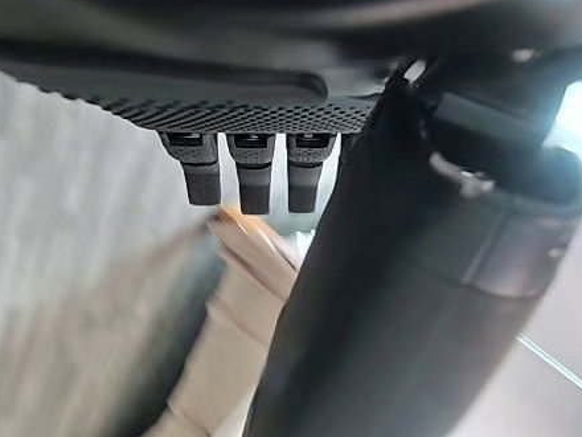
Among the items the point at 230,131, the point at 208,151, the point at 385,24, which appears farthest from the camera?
the point at 208,151

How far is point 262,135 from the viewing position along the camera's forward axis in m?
0.153

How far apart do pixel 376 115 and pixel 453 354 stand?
40 millimetres

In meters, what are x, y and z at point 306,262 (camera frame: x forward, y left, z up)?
(0.079, -0.003, -0.009)

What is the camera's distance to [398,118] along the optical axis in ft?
0.200

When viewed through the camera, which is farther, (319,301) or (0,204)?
(0,204)

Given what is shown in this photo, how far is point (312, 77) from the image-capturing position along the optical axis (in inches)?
2.49

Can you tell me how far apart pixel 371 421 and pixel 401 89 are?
0.181 feet

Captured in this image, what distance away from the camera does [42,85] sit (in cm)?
6.5

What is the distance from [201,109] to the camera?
8.8 centimetres

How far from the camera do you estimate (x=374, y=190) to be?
0.064m

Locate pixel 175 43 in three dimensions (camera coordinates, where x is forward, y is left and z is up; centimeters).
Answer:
(5.7, 1.7, 2.5)

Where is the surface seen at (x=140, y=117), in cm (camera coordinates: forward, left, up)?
(9.3, 3.5, 2.4)

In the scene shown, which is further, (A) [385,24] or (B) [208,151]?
(B) [208,151]

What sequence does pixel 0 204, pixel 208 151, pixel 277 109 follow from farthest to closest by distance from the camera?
pixel 0 204 → pixel 208 151 → pixel 277 109

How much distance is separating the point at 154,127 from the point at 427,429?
0.093 m

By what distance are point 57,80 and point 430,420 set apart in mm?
82

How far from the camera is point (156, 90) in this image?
0.221ft

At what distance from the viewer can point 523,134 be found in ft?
0.190

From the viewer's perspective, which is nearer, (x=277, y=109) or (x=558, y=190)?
(x=558, y=190)

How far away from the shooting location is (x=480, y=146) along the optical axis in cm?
5.9

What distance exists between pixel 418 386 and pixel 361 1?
0.059 metres
